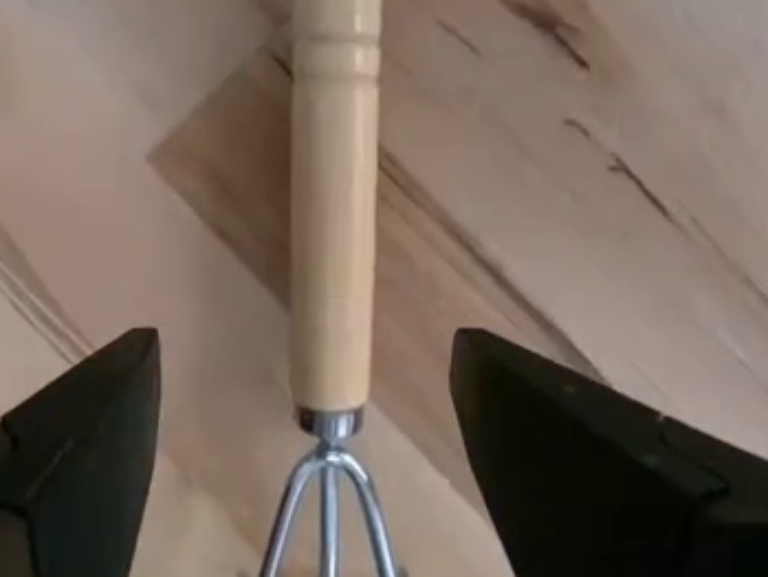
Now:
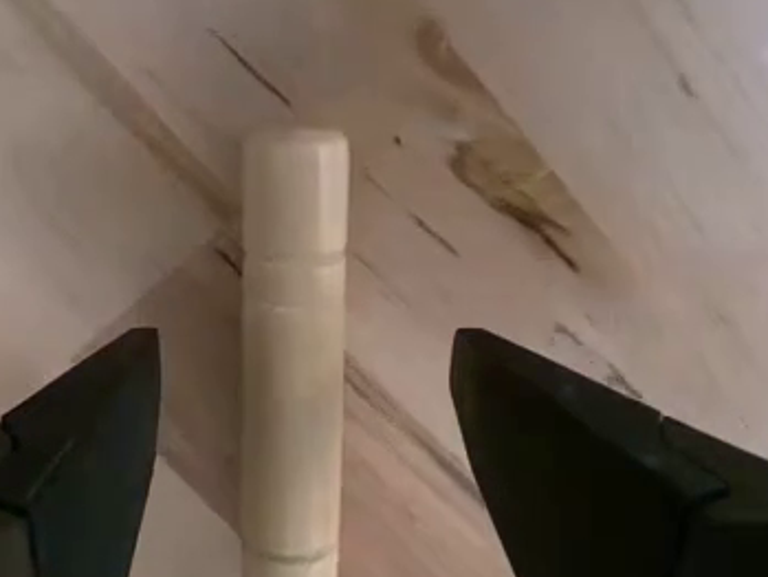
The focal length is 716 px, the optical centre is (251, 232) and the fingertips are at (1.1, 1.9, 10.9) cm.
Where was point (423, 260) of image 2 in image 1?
[451, 63]
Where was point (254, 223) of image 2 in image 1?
[300, 18]
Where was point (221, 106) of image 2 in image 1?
out of view
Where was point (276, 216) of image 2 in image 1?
[318, 6]
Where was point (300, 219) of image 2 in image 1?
[341, 5]
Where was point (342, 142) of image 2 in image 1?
out of view
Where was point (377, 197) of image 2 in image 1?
[409, 4]
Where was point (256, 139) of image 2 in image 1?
out of view
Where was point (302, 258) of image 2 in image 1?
[343, 40]
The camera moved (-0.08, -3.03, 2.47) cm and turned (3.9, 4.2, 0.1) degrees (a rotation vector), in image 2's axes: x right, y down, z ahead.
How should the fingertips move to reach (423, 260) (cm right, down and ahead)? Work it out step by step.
Match in image 1: (451, 63)
Lens distortion: small
Without the rotation = (451, 63) rotated by (-3.9, -4.2, -0.1) degrees = (393, 116)
Disparity in y = 116 - 260 = -144 px
Pixels from centre = 116 - 232 = -116 px
Depth = (focal length * move down - pixels from centre * move ahead) / disparity = (716 * (-3.03) - (-116) * 2.47) / (-144) = (-2169.48 - (-286.52)) / (-144) = -1882.96 / (-144) = 13.1 cm
Right of the camera = (x - centre x) * depth / focal length = (423 - 251) * 13.1 / 716 = 3.1 cm
Down from the camera = (y - centre y) * depth / focal length = (260 - 232) * 13.1 / 716 = 0.5 cm
Offset = (right, down, depth) - fingertips = (3.1, 0.5, 13.1) - (1.1, 1.9, 10.9) = (2.0, -1.4, 2.2) cm
Is that point where the fingertips would close? no
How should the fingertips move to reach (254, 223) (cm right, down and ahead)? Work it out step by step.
Match in image 1: (300, 18)
Lens distortion: small
Without the rotation = (300, 18) rotated by (-3.9, -4.2, -0.1) degrees = (247, 71)
Disparity in y = 71 - 223 = -152 px
Pixels from centre = 71 - 232 = -161 px
Depth = (focal length * move down - pixels from centre * move ahead) / disparity = (716 * (-3.03) - (-161) * 2.47) / (-152) = (-2169.48 - (-397.67)) / (-152) = -1771.81 / (-152) = 11.7 cm
Right of the camera = (x - centre x) * depth / focal length = (254 - 251) * 11.7 / 716 = 0.0 cm
Down from the camera = (y - centre y) * depth / focal length = (223 - 232) * 11.7 / 716 = -0.1 cm
Offset = (right, down, depth) - fingertips = (0.0, -0.1, 11.7) - (1.1, 1.9, 10.9) = (-1.1, -2.0, 0.8) cm
Is that point where the fingertips would close? maybe
